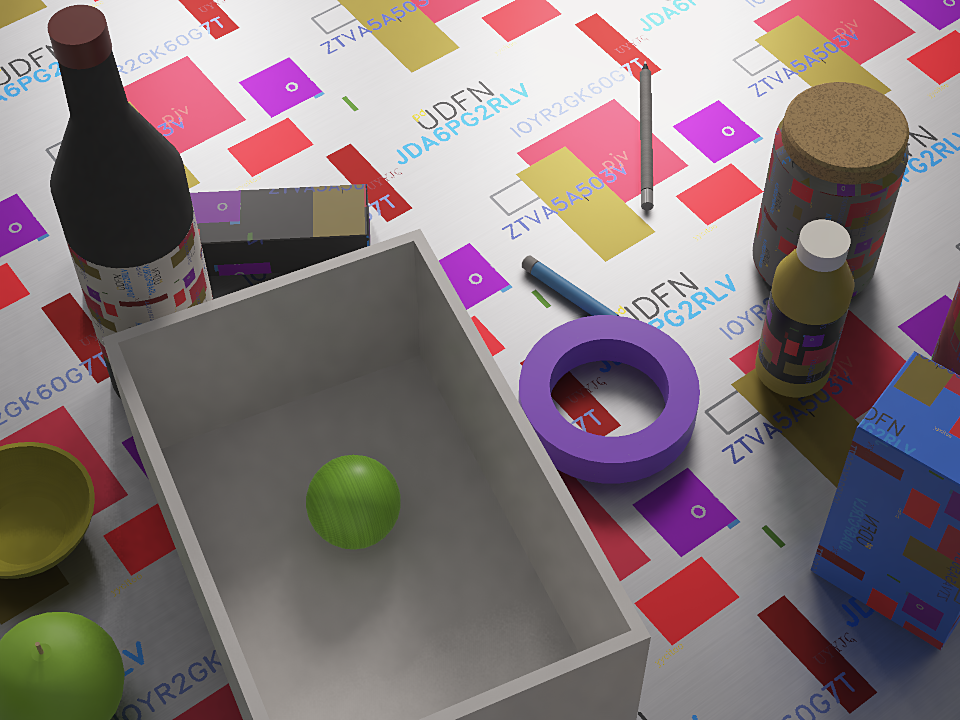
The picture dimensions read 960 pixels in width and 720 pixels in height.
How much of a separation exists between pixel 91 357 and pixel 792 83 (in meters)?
0.554

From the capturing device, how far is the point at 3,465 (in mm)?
1023

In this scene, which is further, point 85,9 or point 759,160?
point 759,160

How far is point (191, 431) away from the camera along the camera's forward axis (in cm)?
105.1

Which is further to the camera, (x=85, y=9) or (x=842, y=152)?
(x=842, y=152)

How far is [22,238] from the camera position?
115.9 centimetres

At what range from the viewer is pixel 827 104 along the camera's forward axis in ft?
3.428

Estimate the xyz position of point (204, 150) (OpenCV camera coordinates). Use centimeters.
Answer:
(-20.1, -15.3, 120.7)

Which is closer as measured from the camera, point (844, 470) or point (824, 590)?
point (844, 470)

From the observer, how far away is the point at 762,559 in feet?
3.302

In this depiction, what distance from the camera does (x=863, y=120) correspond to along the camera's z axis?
3.401 feet

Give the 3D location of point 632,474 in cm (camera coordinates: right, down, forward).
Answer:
(9.5, 7.1, 103.3)

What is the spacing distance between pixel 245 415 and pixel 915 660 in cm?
43.9

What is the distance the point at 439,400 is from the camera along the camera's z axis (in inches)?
42.23

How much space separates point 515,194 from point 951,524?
1.406 ft

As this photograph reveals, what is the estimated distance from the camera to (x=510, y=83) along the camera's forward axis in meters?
1.246

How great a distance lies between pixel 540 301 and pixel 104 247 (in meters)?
0.317
